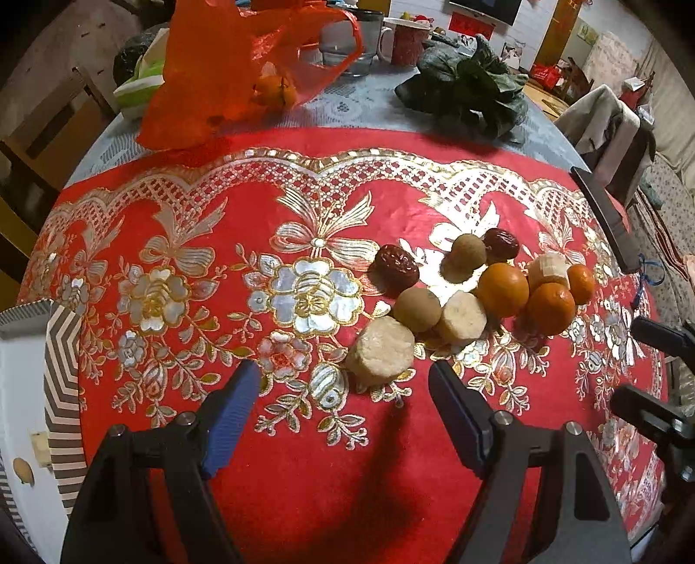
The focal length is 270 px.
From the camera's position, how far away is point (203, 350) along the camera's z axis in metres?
0.136

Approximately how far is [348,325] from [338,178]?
114mm

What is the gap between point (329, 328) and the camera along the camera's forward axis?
0.146 metres

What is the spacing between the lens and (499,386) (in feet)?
0.445

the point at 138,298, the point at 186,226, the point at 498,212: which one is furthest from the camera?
the point at 498,212

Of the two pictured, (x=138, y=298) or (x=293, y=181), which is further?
(x=293, y=181)

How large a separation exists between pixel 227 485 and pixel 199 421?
2.93 inches

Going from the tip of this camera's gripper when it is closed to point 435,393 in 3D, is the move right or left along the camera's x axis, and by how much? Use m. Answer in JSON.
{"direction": "right", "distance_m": 0.040}

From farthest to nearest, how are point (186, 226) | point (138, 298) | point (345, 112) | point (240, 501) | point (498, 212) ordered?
point (345, 112)
point (498, 212)
point (186, 226)
point (138, 298)
point (240, 501)

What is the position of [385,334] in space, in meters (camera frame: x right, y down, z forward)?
(0.020, 0.021, 0.128)

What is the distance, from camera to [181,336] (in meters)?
0.138

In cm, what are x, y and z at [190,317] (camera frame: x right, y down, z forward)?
(-9.4, 1.6, 14.2)

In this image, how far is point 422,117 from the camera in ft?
0.813

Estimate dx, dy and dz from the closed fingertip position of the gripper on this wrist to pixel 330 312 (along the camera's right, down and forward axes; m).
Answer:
(-0.008, -0.023, 0.019)

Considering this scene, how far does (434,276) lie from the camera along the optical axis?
0.533 ft

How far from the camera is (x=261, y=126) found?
0.732 ft

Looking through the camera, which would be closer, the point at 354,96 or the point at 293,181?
the point at 293,181

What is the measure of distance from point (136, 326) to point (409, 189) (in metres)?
0.222

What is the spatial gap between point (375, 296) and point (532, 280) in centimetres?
11.2

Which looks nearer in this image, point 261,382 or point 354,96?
point 261,382

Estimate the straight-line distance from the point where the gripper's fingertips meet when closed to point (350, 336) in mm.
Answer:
18

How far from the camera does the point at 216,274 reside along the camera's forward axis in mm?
154

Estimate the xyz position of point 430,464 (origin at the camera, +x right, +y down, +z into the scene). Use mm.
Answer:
(47, 94, 118)

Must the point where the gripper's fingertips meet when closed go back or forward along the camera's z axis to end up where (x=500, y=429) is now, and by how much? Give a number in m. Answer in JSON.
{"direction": "back", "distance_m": 0.067}

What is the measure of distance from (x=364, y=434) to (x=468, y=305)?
9.0 cm

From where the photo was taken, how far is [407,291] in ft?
0.446

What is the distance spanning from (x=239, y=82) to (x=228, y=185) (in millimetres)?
87
